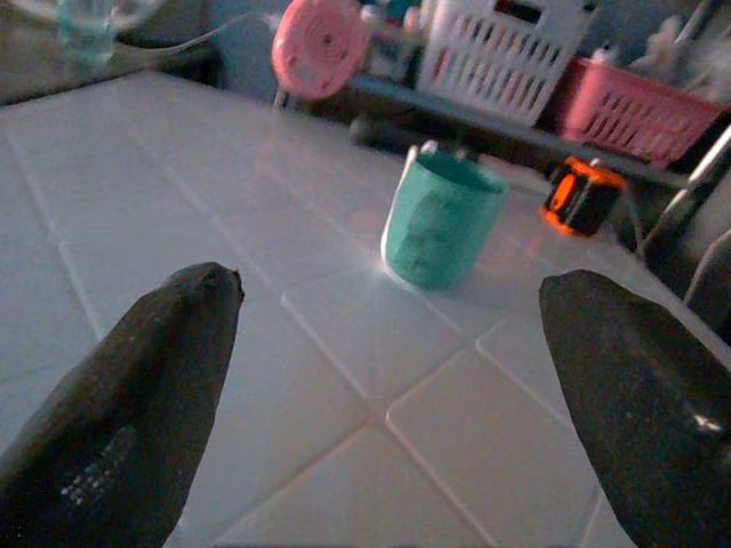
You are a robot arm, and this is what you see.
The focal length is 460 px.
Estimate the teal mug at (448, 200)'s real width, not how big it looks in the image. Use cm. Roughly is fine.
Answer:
7 cm
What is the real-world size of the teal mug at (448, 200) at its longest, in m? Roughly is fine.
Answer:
0.11 m
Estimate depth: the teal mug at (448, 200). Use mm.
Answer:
322 mm
